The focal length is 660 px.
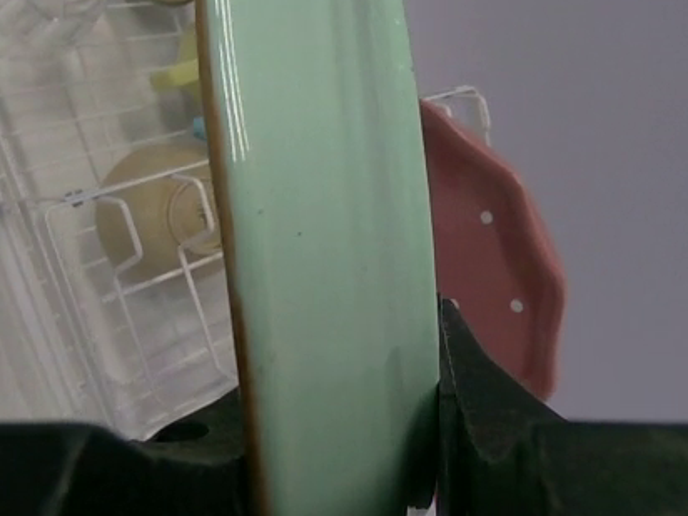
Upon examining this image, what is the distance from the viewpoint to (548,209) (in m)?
0.639

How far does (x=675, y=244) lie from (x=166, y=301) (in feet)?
1.469

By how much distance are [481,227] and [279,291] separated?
0.780 feet

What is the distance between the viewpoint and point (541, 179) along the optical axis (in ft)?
2.070

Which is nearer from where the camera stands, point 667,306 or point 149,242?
point 149,242

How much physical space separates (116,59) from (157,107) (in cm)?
5.0

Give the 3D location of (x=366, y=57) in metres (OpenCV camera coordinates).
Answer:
(0.003, -0.028, 0.091)

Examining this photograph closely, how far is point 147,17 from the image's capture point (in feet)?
1.874

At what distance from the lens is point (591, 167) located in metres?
0.585

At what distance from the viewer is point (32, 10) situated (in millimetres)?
409

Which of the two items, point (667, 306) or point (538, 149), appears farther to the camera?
point (538, 149)

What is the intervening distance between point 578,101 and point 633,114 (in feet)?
0.179

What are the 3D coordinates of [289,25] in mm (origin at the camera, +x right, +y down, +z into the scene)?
(-6, -26, 74)

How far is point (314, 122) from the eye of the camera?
0.249 feet

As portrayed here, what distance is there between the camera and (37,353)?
1.755ft

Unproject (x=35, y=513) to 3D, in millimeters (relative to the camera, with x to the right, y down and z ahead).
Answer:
(-14, 12, 33)

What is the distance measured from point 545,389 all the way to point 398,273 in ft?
0.730

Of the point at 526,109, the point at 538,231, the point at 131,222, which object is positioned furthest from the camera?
the point at 526,109

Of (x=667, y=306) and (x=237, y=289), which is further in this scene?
(x=667, y=306)

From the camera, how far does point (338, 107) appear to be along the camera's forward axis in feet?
0.260

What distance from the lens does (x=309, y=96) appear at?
0.076 meters

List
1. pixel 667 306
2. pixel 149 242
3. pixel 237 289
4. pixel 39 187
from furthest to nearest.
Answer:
1. pixel 667 306
2. pixel 39 187
3. pixel 149 242
4. pixel 237 289

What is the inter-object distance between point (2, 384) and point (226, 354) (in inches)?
7.06
